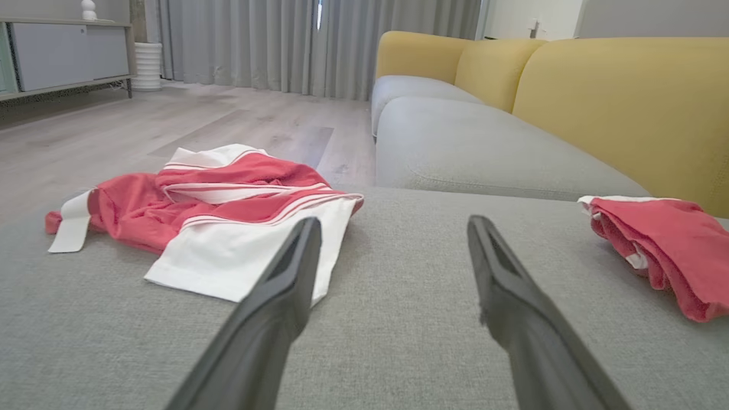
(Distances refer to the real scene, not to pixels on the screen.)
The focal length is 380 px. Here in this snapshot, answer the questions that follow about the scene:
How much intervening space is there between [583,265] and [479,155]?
1.581 ft

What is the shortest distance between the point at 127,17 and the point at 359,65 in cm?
193.1

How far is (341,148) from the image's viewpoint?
6.749 ft

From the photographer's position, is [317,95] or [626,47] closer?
[626,47]

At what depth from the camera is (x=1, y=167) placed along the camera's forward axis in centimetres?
142.8

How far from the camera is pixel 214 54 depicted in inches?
142.17

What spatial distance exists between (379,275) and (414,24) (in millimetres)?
3684

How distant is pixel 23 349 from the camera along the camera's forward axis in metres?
0.227

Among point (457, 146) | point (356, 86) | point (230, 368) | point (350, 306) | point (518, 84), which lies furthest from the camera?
point (356, 86)

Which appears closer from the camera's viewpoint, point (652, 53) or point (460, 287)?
point (460, 287)

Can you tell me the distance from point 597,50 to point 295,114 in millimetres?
2099

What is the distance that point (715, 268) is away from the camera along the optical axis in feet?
0.918

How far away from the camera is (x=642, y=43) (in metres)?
0.952

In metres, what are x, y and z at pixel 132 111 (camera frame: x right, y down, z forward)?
(-1.452, -0.590, 2.411)

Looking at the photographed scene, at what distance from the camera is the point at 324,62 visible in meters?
3.631

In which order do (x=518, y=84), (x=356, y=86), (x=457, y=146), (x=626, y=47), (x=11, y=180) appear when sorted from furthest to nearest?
(x=356, y=86)
(x=518, y=84)
(x=11, y=180)
(x=626, y=47)
(x=457, y=146)

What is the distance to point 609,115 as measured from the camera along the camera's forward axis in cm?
98.5

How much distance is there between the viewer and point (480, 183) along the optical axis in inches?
27.84

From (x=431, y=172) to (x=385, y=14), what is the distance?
3.242 m

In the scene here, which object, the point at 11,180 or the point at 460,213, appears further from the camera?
the point at 11,180

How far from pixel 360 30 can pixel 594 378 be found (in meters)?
3.857

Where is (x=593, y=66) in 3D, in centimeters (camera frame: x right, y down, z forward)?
(70.9, -43.2, 109.4)

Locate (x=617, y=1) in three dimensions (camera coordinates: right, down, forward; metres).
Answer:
(1.061, -0.855, 1.451)
